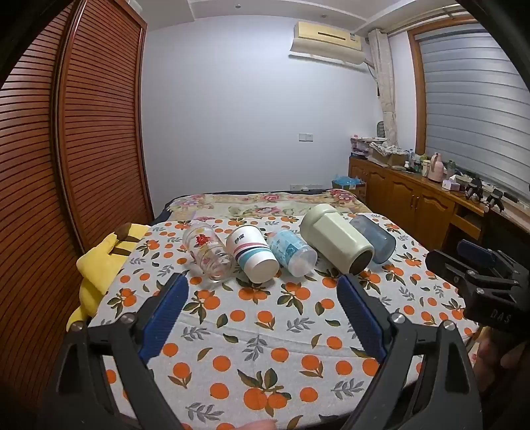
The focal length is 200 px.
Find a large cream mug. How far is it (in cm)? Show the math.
Location: (338, 243)
Opposite edges: (322, 255), (350, 223)
Apparent size = √((350 - 322)² + (255 - 223)²) = 43 px
Physical size ≈ 7.4 cm
Depth = focal length · physical size / apparent size = 200 · 7.4 / 43 = 34.4 cm
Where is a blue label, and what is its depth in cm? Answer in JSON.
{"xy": [291, 252], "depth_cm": 31.5}
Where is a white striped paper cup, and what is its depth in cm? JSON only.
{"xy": [252, 253], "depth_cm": 30.4}
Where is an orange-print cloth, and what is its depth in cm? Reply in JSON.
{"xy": [265, 331], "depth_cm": 23.3}
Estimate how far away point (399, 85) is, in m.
1.546
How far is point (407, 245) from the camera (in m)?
0.406
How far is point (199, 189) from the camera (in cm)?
226.7
